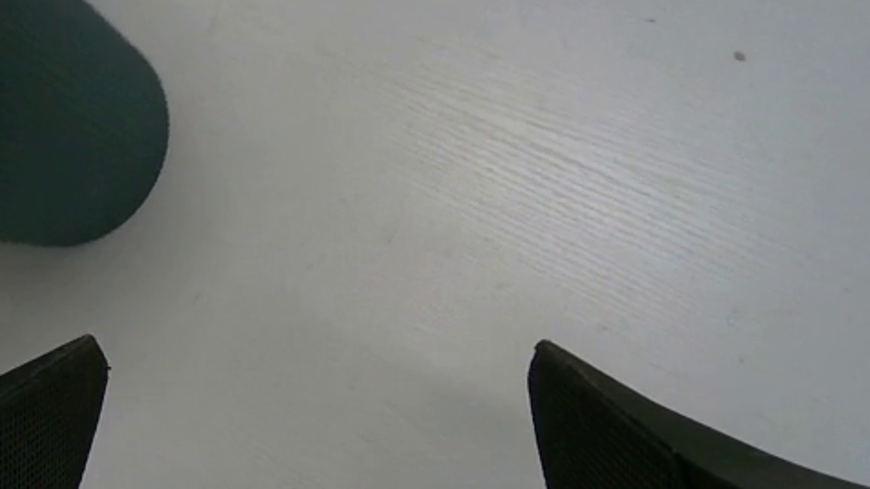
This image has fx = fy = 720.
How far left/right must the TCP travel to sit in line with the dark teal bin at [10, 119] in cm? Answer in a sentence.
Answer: I need to move sideways to line up with the dark teal bin at [10, 119], and the move is 15.4 cm left.
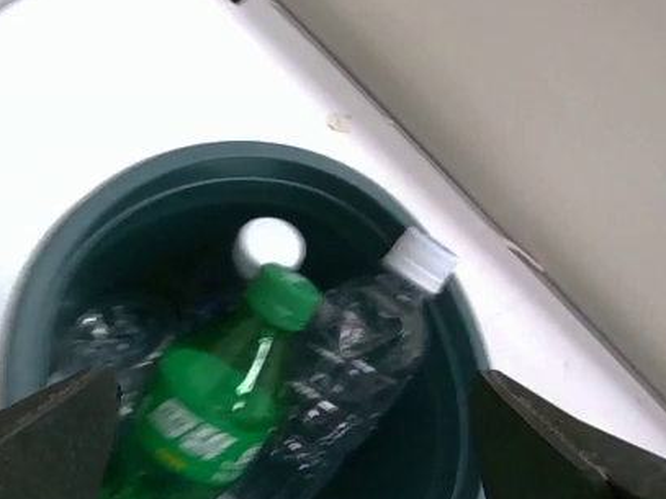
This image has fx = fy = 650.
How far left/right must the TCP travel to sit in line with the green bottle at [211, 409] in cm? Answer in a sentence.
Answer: I need to move sideways to line up with the green bottle at [211, 409], and the move is 3.9 cm left.
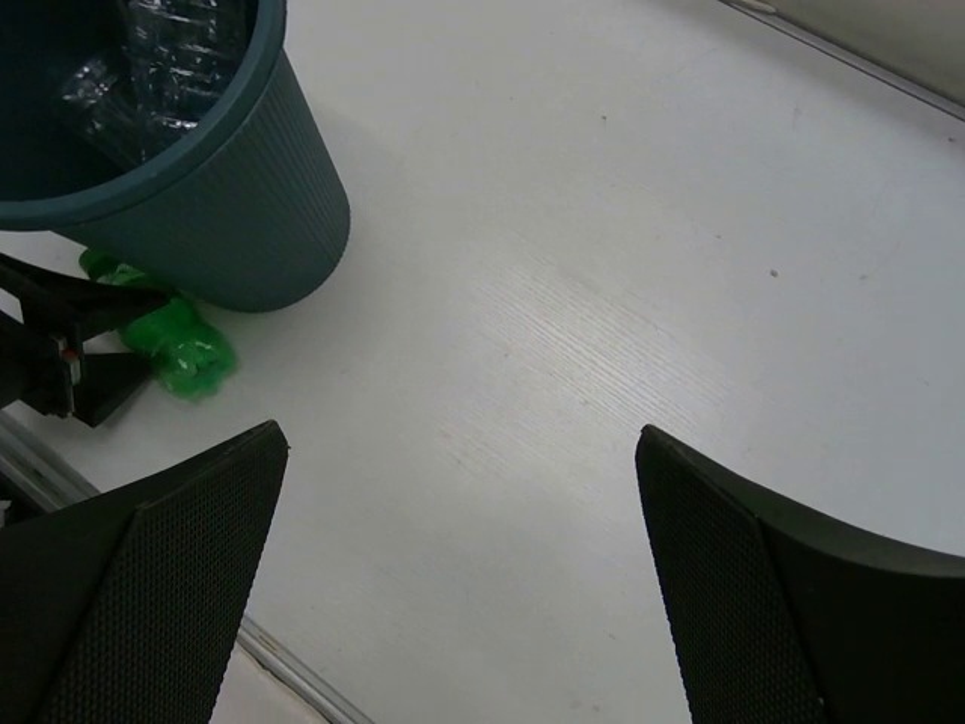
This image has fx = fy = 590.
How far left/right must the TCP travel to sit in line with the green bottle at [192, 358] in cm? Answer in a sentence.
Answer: I need to move sideways to line up with the green bottle at [192, 358], and the move is 22.7 cm left.
